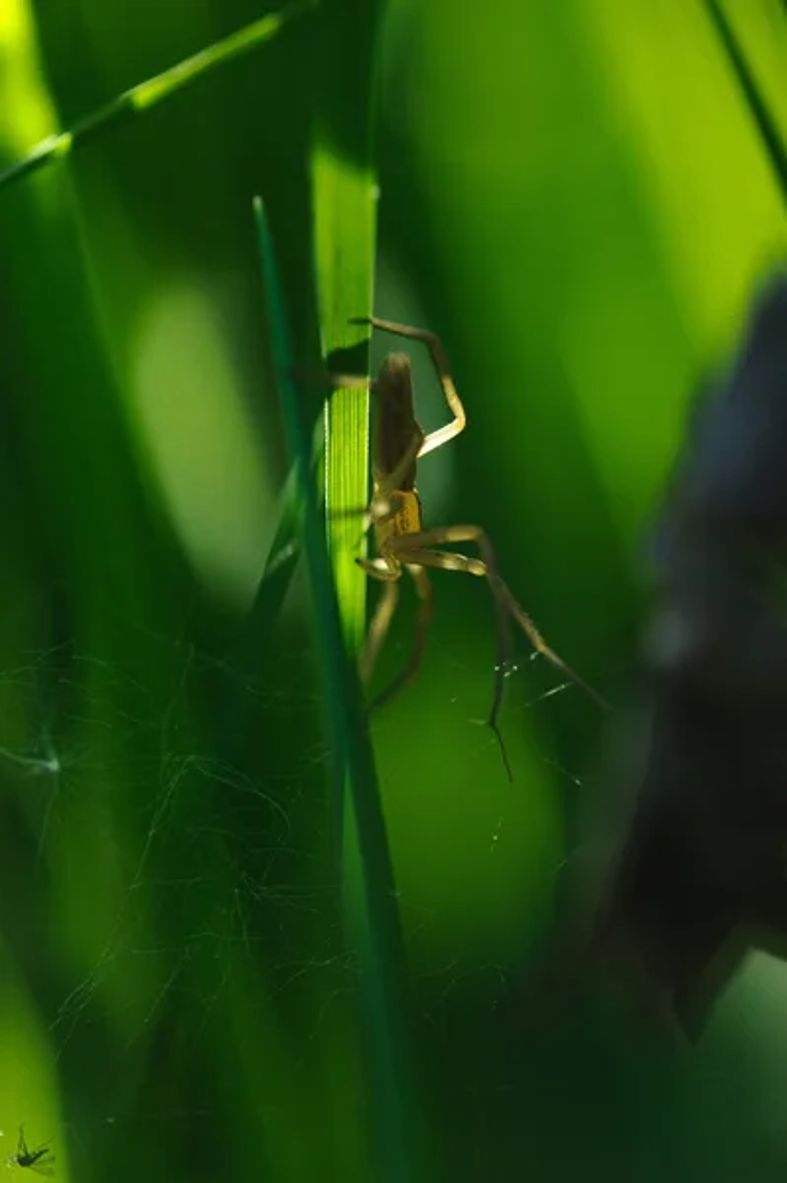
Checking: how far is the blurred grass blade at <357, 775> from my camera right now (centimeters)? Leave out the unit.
9.4

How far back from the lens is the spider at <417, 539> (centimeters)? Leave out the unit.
9.3

